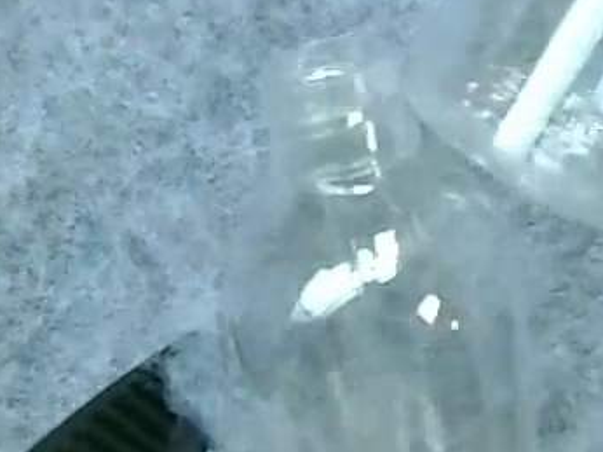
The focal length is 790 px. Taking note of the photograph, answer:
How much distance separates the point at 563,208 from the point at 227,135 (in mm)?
57

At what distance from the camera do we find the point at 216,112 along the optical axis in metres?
0.125

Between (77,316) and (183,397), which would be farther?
(77,316)

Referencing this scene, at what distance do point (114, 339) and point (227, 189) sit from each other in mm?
37

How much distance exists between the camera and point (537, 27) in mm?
120

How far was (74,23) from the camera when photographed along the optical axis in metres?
0.118

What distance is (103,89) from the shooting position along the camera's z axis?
12.3 cm

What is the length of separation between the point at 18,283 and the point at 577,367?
10.3 centimetres

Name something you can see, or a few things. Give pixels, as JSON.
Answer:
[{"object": "clear uncapped bottle", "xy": [386, 374]}]

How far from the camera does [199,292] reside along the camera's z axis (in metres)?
0.140

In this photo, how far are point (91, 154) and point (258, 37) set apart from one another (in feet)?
0.110

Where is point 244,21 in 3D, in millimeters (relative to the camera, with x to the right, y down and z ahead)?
(-9, -31, 119)

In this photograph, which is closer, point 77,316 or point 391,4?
point 391,4

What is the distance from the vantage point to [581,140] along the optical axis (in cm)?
12.8

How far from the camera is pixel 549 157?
0.129m

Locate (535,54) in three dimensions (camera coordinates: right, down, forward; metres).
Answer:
(0.036, -0.026, 0.122)

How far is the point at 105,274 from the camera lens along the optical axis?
13.8 centimetres
